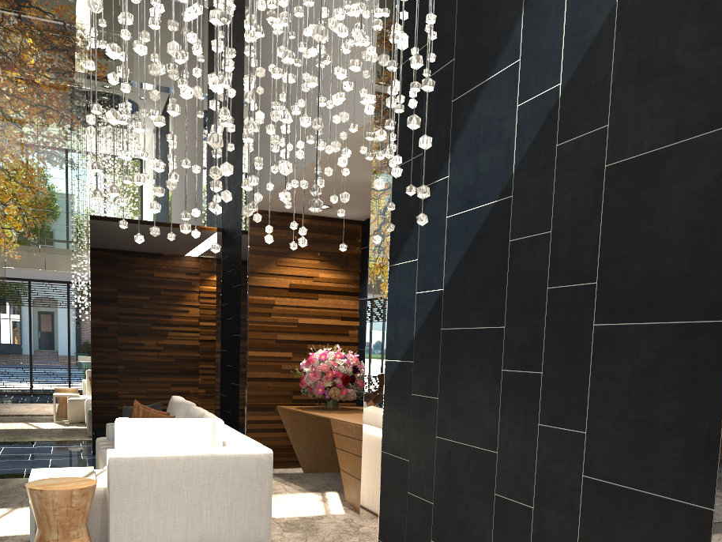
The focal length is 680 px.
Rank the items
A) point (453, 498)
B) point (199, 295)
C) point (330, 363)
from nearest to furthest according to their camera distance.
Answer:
point (453, 498)
point (330, 363)
point (199, 295)

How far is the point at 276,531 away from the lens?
4715 mm

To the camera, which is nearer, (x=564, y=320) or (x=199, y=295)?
(x=564, y=320)

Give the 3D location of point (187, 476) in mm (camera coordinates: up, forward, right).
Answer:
(-1264, 4103, -1093)

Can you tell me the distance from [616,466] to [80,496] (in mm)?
2929

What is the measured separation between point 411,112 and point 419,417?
5.55 feet

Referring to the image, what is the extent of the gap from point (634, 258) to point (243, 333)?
5.59 meters

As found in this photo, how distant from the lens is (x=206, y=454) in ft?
13.7

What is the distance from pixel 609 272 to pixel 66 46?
6.57 m

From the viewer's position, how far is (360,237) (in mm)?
7949

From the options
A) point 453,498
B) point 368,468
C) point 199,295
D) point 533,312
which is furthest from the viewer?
point 199,295

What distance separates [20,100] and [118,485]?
4.70 metres

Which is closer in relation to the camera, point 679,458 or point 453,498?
point 679,458

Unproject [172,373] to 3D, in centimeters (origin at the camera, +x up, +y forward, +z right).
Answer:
(-166, 1113, -311)

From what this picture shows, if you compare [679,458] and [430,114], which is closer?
[679,458]

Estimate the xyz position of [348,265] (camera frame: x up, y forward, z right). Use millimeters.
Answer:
(46, 7874, -139)

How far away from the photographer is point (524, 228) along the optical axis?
2979 millimetres

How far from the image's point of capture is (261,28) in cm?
257

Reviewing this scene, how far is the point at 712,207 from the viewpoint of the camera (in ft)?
6.99

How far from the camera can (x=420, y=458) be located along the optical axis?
3594 mm

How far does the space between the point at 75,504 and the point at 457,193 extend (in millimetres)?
2698

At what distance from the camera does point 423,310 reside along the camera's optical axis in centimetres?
372

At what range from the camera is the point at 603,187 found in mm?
2574
